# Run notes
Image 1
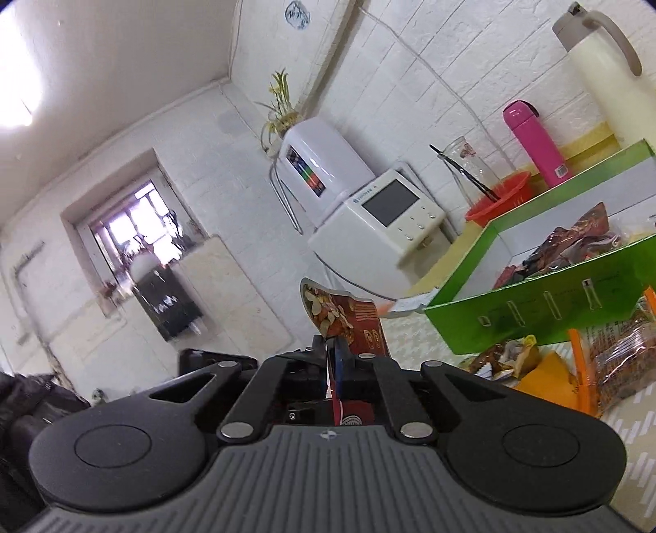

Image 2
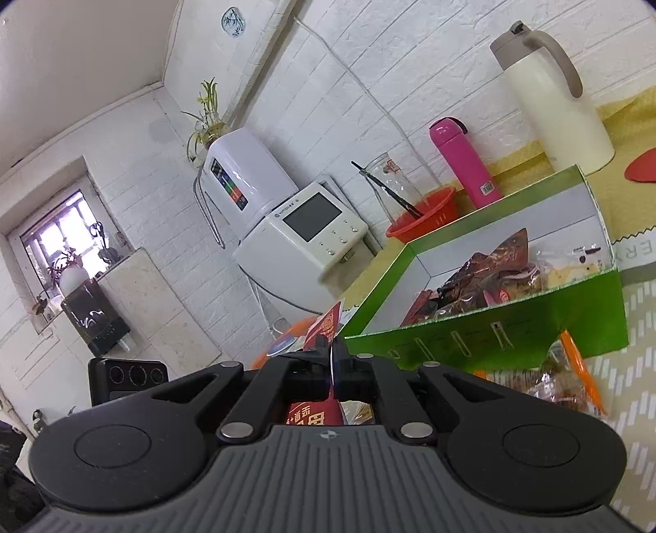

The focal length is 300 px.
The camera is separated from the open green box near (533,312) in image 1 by 8.1 in.
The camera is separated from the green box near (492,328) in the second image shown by 7.5 in.
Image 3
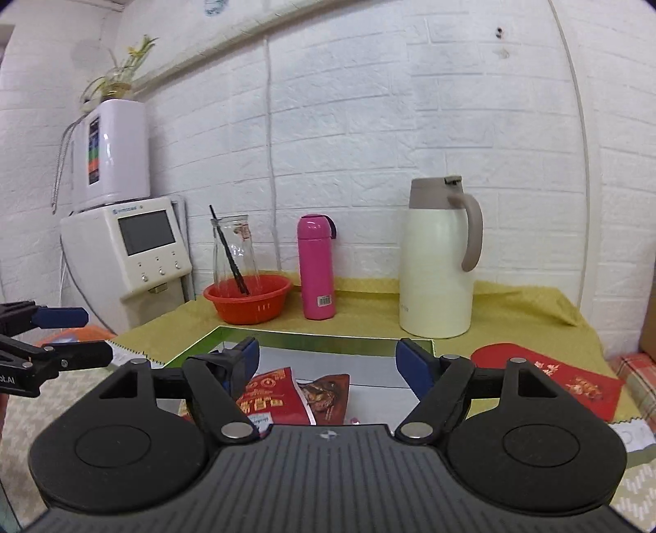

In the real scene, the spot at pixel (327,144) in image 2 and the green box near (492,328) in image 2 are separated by 30.3 in, point to point.
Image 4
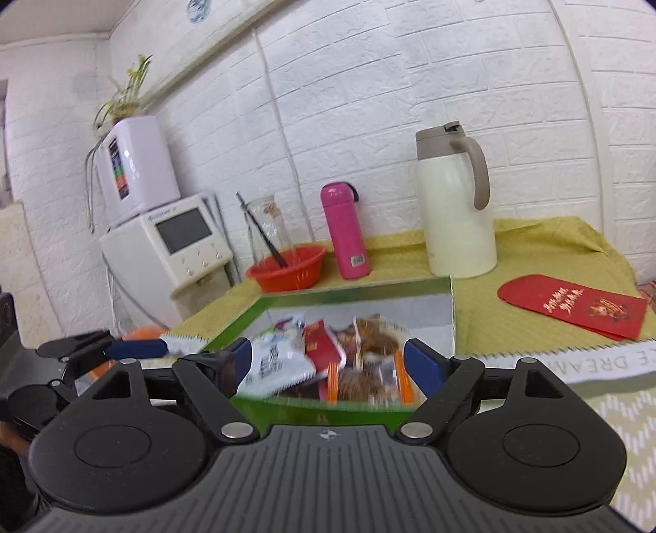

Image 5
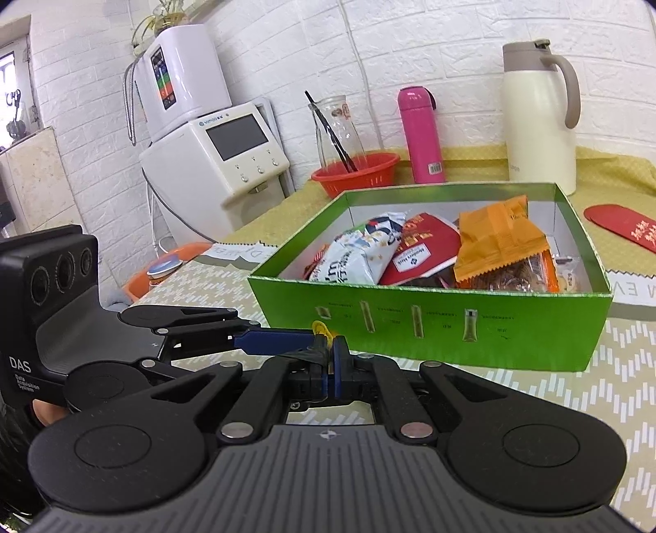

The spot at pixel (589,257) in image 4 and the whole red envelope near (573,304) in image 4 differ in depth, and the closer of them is the whole red envelope near (573,304) in image 4.
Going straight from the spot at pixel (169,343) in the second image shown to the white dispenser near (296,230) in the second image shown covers 25.8 in.
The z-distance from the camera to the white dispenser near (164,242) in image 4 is 27.7 in.
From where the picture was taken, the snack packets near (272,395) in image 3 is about 10.2 in away.
